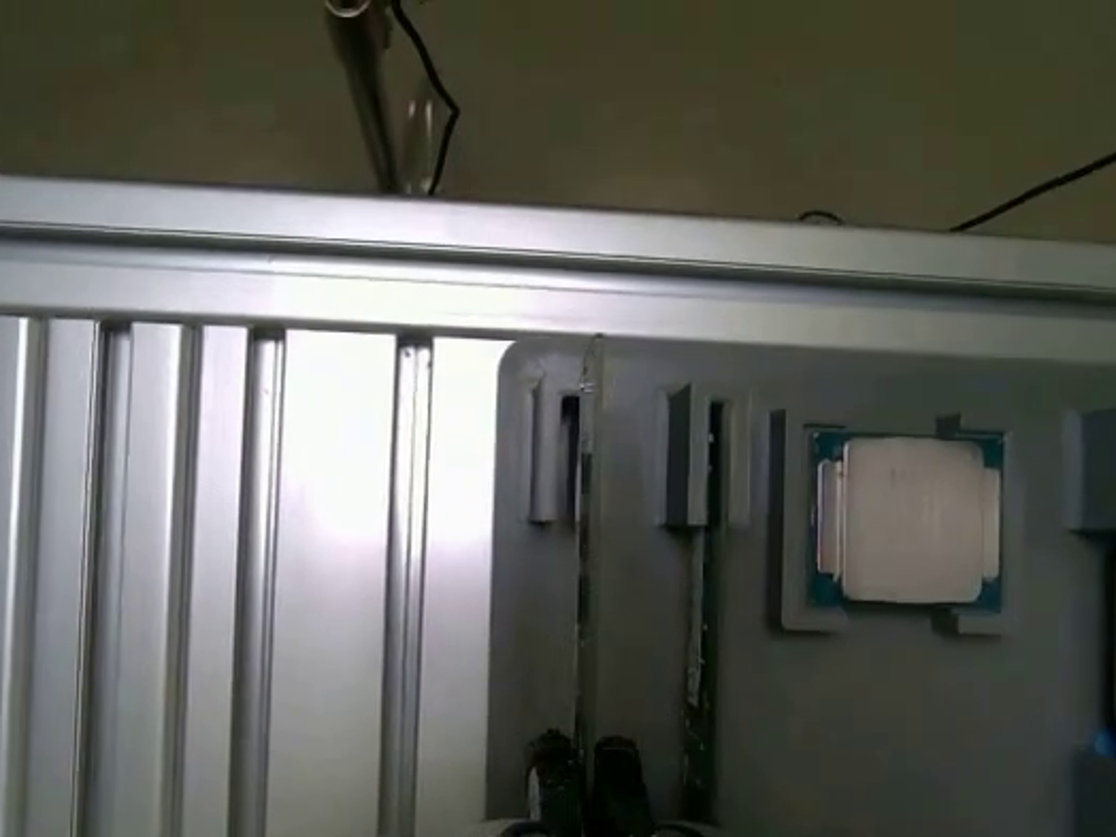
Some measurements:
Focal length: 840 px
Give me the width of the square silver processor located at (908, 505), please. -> around 47 millimeters
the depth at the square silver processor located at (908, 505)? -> around 207 millimeters
